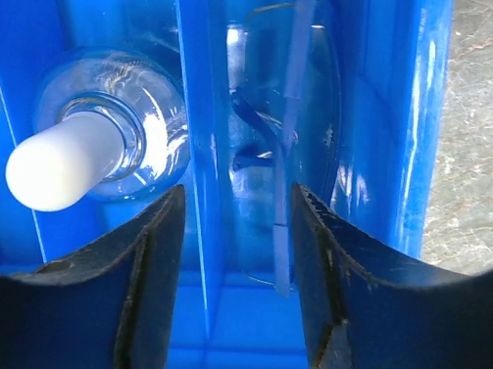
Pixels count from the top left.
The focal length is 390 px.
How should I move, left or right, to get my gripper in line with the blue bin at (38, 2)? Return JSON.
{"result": "left"}

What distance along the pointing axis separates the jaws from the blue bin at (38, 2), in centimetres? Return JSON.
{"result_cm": 9}

